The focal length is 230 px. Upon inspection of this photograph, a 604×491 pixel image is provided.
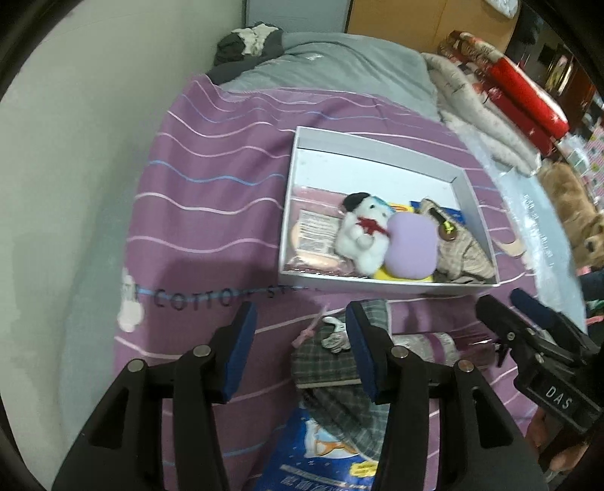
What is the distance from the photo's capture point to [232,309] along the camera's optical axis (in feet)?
0.562

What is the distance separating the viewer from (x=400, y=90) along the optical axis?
0.518 m

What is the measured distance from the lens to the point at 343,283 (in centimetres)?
19.5

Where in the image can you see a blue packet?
[321, 461]

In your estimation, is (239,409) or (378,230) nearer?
(239,409)

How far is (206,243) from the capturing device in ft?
0.624

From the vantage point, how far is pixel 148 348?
0.433ft

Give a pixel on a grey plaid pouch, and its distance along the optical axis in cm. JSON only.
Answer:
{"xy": [332, 359], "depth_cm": 14.1}

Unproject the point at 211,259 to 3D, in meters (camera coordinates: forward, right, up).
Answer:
(0.182, -0.073, -0.008)

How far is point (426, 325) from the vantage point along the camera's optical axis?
20.6 centimetres

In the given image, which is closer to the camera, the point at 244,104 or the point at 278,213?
the point at 278,213

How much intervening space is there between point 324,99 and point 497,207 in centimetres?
35.5

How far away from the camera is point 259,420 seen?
139mm

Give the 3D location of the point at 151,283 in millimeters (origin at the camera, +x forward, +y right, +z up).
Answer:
(152, -114, -26)

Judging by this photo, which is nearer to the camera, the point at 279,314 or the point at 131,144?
the point at 279,314

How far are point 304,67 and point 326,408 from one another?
65.1 cm

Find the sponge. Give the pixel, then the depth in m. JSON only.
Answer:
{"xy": [412, 249], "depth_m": 0.196}

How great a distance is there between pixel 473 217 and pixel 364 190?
171 mm

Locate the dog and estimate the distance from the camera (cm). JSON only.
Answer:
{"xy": [364, 238], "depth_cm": 19.0}

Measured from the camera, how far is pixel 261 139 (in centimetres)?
25.8
